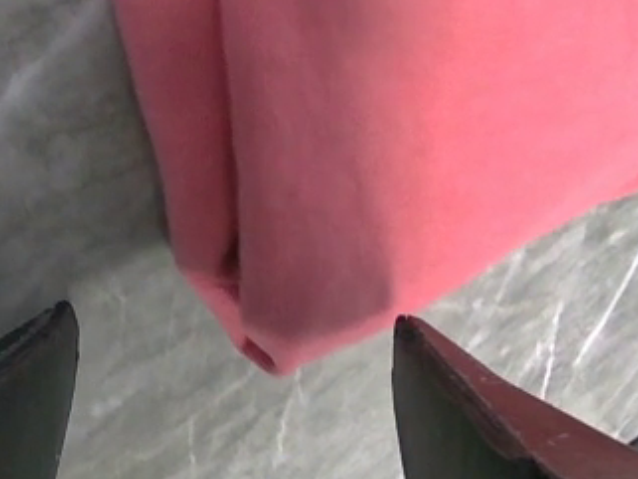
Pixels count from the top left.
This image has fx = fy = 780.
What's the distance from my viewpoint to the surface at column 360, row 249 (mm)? I'd say 147 millimetres.
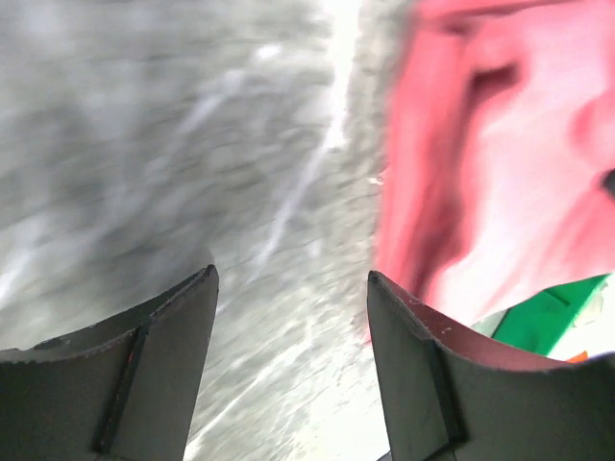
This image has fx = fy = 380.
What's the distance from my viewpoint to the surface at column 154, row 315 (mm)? I'd say 94 millimetres.
